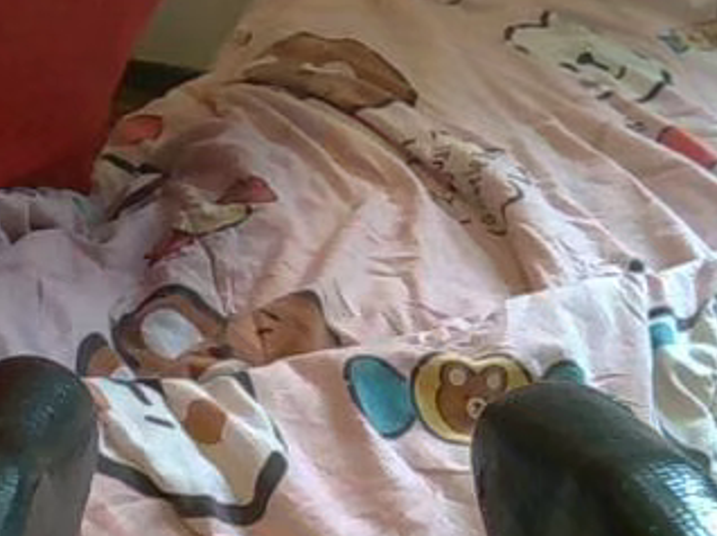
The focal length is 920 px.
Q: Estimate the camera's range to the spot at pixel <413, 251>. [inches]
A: I'd say 27.3 inches.
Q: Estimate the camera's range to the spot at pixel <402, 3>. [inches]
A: I'd say 44.1 inches.
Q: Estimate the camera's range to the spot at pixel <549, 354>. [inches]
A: I'd say 22.2 inches.
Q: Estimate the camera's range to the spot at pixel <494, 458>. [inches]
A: I'd say 4.0 inches.
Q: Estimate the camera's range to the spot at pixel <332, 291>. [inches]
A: I'd say 24.4 inches.
